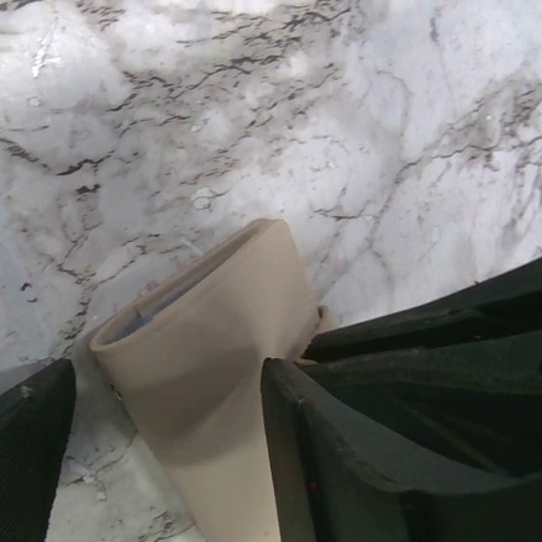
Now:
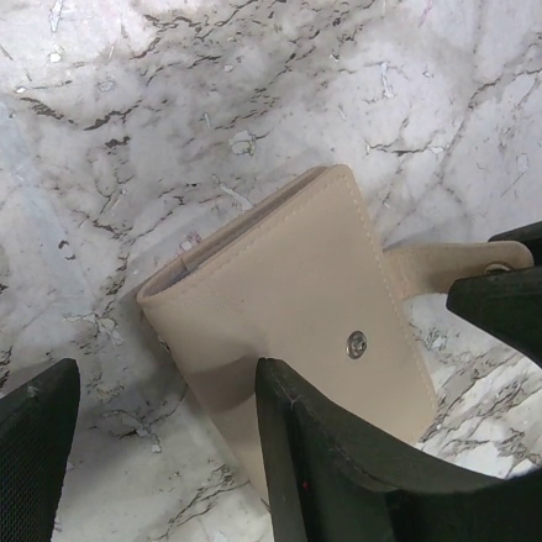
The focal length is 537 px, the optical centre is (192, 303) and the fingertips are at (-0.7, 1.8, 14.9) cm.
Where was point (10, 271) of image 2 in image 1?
out of view
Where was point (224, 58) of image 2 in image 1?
[192, 119]
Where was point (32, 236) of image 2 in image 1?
out of view
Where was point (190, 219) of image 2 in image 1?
[151, 268]
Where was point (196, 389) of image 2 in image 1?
[147, 434]
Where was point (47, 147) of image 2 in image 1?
[18, 189]
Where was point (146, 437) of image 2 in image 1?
[92, 484]
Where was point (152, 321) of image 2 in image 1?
[106, 368]
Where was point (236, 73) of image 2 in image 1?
[202, 134]
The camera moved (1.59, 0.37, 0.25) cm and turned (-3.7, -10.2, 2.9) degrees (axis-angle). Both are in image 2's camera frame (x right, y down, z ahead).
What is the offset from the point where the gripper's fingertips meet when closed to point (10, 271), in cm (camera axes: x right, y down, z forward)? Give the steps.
In image 1: out of view, so can't triangulate
Estimated depth ≈ 13.9 cm
Right of the camera = (x − centre x) × depth / focal length = (10 − 192) × 13.9 / 537 = -4.7 cm
Down from the camera = (y − centre y) × depth / focal length = (271 − 303) × 13.9 / 537 = -0.8 cm
From the fingertips = (right, down, depth) − fingertips = (-4.7, -0.8, 13.9) − (-0.7, 1.8, 14.9) = (-4.0, -2.6, -1.0) cm
Between the fingers? no
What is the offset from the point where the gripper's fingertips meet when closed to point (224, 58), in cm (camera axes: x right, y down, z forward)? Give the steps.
In image 1: (192, 119)
Lens distortion: small
With the camera's turn undone = (192, 119) rotated by (3.7, 10.2, -2.9) degrees = (279, 74)
Shift in x = 279 − 224 = 55 px
Pixels from centre = 279 − 192 = 87 px
Depth = (focal length × move right − pixels from centre × move ahead) / shift = (537 × 1.59 − 87 × 0.25) / 55 = (853.83 − 21.75) / 55 = 832.08 / 55 = 15.1 cm
Right of the camera = (x − centre x) × depth / focal length = (224 − 192) × 15.1 / 537 = 0.9 cm
Down from the camera = (y − centre y) × depth / focal length = (58 − 303) × 15.1 / 537 = -6.9 cm
From the fingertips = (right, down, depth) − fingertips = (0.9, -6.9, 15.1) − (-0.7, 1.8, 14.9) = (1.6, -8.7, 0.2) cm
Between the fingers? no
